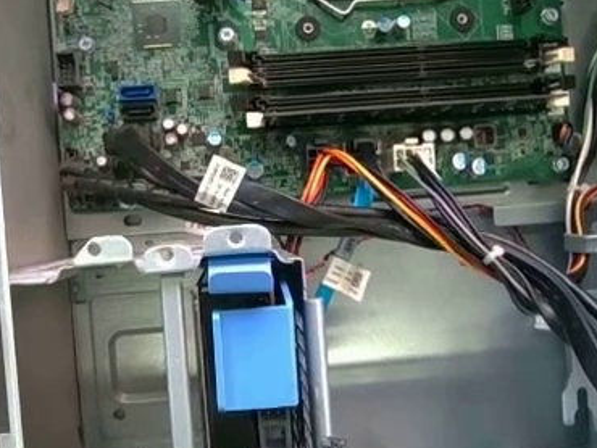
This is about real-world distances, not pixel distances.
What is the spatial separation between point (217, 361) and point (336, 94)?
17.4cm

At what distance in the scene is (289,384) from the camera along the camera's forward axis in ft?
0.54

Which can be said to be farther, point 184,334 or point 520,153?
point 520,153

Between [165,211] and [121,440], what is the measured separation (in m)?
0.14

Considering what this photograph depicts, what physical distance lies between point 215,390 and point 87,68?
0.19 meters

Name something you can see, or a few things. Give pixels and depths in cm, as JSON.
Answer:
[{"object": "drive cage", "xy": [139, 373], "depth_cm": 31.4}, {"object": "disk", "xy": [255, 348], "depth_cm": 16.5}]

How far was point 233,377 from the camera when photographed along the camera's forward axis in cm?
16.3

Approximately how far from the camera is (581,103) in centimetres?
32.9

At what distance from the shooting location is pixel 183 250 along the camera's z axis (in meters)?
0.16

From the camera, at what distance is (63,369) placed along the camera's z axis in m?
0.28

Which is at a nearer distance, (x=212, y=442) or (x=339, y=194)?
(x=212, y=442)

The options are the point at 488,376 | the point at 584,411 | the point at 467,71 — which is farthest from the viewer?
the point at 488,376

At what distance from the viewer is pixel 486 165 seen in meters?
0.32

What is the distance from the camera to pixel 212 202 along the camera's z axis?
0.24 m

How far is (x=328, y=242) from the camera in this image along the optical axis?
0.889 ft

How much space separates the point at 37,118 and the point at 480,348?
0.24 meters

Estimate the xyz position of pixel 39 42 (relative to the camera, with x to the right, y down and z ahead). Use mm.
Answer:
(-114, -80, 274)

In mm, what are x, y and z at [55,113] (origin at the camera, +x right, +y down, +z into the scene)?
(-114, -52, 291)
